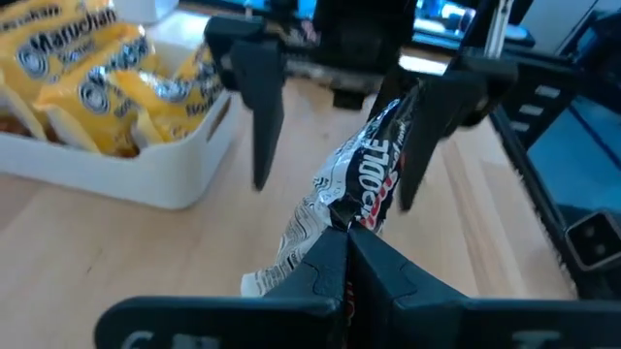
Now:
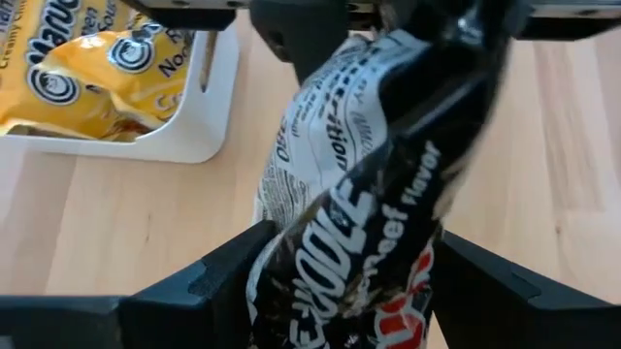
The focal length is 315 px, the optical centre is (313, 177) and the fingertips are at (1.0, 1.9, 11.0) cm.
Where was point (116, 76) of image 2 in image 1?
[154, 100]
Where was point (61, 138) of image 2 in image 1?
[63, 146]
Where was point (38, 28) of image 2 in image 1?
[104, 62]
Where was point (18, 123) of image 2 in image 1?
[56, 109]
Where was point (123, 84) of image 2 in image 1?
[155, 107]
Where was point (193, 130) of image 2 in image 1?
[188, 167]
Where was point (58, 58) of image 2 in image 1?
[118, 76]
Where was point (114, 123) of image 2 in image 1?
[117, 148]
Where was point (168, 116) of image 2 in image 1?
[178, 141]
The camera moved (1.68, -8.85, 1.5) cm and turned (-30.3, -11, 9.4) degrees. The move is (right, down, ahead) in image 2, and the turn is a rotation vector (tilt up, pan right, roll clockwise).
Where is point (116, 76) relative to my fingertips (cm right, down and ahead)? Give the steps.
In image 1: (154, 100)
Lens distortion: small
Corrected for the turn = (154, 100) rotated by (30.3, 11, -9.4) degrees = (163, -74)
Parallax in y = -74 − 76 = -150 px
Pixels from centre = -74 − 177 = -251 px
Depth = (focal length × move down − pixels from centre × move ahead) ÷ parallax = (315 × (-8.85) − (-251) × 1.5) ÷ (-150) = (-2787.75 − (-376.5)) ÷ (-150) = -2411.25 ÷ (-150) = 16.1 cm
Right of the camera ≈ -10.2 cm
Down from the camera ≈ -5.3 cm
Offset = (right, down, depth) − fingertips = (-10.2, -5.3, 16.1) − (1.0, 1.9, 11.0) = (-11.2, -7.2, 5.1) cm
If I closed now, would that point be between the fingertips? no
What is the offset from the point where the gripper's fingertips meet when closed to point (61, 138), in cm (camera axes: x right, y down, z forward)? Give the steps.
In image 1: (63, 146)
Lens distortion: small
Corrected for the turn = (63, 146) rotated by (30.3, 11, -9.4) degrees = (103, 11)
Parallax in y = 11 − 138 = -127 px
Pixels from centre = 11 − 177 = -166 px
Depth = (focal length × move down − pixels from centre × move ahead) ÷ parallax = (315 × (-8.85) − (-166) × 1.5) ÷ (-127) = (-2787.75 − (-249)) ÷ (-127) = -2538.75 ÷ (-127) = 20.0 cm
Right of the camera ≈ -16.2 cm
Down from the camera ≈ -2.5 cm
Offset = (right, down, depth) − fingertips = (-16.2, -2.5, 20.0) − (1.0, 1.9, 11.0) = (-17.2, -4.4, 9.0) cm
If I closed now, would that point be between the fingertips? no
